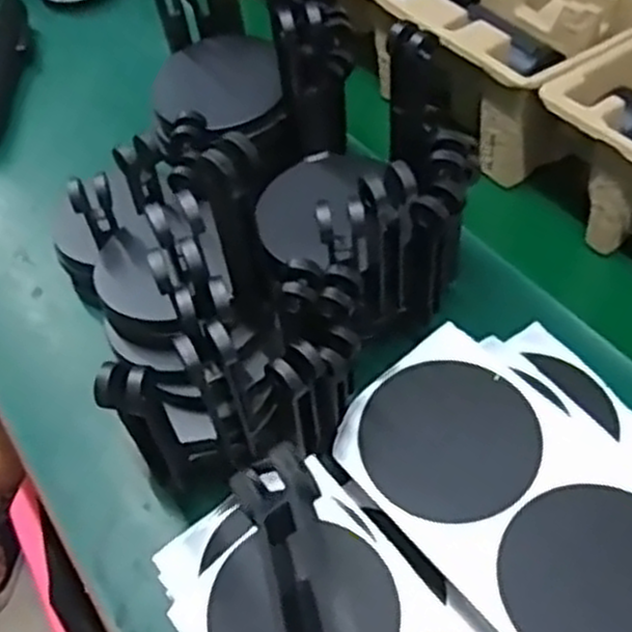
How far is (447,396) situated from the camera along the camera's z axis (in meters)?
0.468

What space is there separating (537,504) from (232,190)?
0.721 feet

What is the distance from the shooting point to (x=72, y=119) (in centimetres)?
70.5

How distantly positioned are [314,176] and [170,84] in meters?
0.133

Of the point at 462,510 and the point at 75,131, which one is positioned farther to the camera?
the point at 75,131

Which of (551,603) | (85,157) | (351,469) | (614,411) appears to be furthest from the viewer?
(85,157)

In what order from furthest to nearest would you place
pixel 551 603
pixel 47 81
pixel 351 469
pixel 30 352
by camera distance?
pixel 47 81
pixel 30 352
pixel 351 469
pixel 551 603

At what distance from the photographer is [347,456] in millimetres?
459

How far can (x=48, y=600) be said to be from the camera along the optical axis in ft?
2.317

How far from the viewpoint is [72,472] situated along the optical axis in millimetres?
515

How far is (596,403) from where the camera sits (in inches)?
19.92

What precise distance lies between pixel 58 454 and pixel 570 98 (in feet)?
1.325

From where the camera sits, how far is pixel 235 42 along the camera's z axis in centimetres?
61.2

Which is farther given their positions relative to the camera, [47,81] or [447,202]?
[47,81]

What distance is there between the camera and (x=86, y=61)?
2.499 ft

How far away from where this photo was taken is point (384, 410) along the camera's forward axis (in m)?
0.467

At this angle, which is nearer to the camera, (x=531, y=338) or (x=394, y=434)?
(x=394, y=434)

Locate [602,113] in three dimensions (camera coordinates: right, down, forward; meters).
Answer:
(0.180, -0.128, 0.528)

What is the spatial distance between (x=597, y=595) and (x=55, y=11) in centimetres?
74.1

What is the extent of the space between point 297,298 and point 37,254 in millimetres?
300

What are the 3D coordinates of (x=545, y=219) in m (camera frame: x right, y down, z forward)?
(0.172, -0.074, 0.632)

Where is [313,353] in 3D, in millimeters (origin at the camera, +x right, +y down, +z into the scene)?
(-2, 18, 406)

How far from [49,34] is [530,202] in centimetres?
49.7
